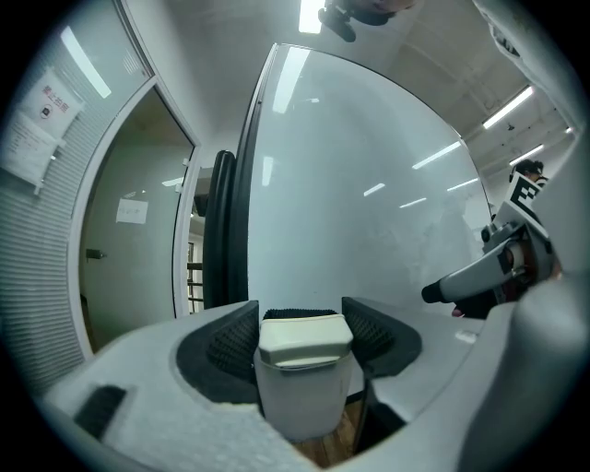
Between the point at 223,204 and the point at 426,231, which is nearer the lens? Tell me briefly. Answer: Pretty sure it's the point at 223,204.
Between the point at 383,261 and the point at 288,201, how far is it, in millimetres? No need to be exact. Tell me briefly. Answer: They're about 132 millimetres apart.
How far back from the point at 235,251 is the point at 394,280 along the optical axis, in millimetres? No need to be exact. Tell me briefly. Answer: The point at 394,280 is 33 millimetres farther back.
which is deeper the point at 173,182 or the point at 288,201
Tell me briefly. Answer: That's the point at 173,182.
Work out how far the point at 383,261 is from the camera's viewpoint. Give it in millimetres. No need to be exact. Tell me briefly. Answer: The depth is 152 millimetres.
Please compute the straight-line distance between the point at 426,231 and the point at 394,280. Give it in millimetres. No need to be exact. Tell me briefly. Answer: They're about 110 millimetres apart.
